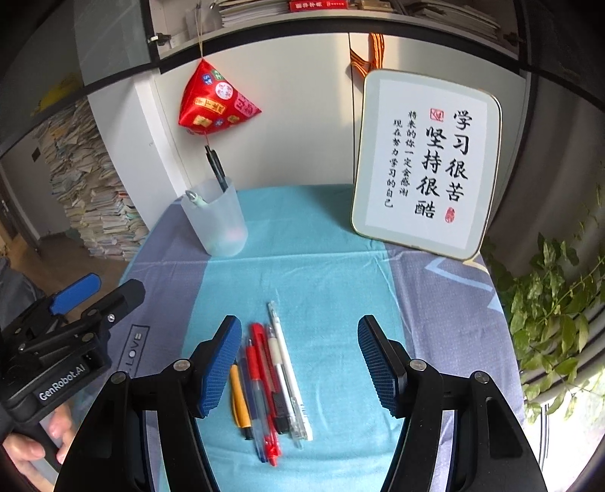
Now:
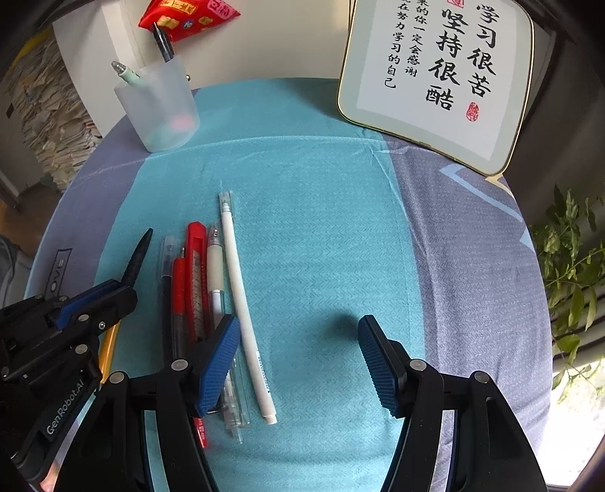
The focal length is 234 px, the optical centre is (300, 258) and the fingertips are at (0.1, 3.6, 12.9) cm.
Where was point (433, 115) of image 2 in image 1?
[420, 224]
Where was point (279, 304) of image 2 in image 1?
[323, 369]
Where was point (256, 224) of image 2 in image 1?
[305, 322]
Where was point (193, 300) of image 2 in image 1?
[264, 371]
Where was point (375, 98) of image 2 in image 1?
[378, 216]
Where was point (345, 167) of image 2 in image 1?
[358, 277]
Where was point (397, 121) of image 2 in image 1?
[395, 232]
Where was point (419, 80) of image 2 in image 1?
[410, 198]
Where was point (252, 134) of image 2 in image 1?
[292, 250]
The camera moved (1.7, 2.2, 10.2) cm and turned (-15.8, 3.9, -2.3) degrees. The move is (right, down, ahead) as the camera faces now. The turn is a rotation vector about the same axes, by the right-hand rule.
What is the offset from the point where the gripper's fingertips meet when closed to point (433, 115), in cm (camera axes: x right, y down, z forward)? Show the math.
Match in image 1: (420, 224)
Lens distortion: too large to triangulate
Depth by eye ≈ 16.6 cm
Right of the camera ≈ 12.8 cm
Down from the camera ≈ -13.7 cm
From the fingertips = (right, down, depth) - fingertips = (12.8, -13.7, 16.6) - (0.1, 3.6, 12.9) = (12.7, -17.3, 3.7) cm
Between the fingers? no
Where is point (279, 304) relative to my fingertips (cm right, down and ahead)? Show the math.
Match in image 1: (323, 369)
Lens distortion: too large to triangulate
Depth by eye ≈ 13.1 cm
Right of the camera = (x - centre x) · depth / focal length = (279 - 300) · 13.1 / 234 = -1.2 cm
Down from the camera = (y - centre y) · depth / focal length = (304 - 258) · 13.1 / 234 = 2.6 cm
From the fingertips = (right, down, depth) - fingertips = (-1.2, 2.6, 13.1) - (0.1, 3.6, 12.9) = (-1.3, -1.0, 0.2) cm
Between the fingers? yes
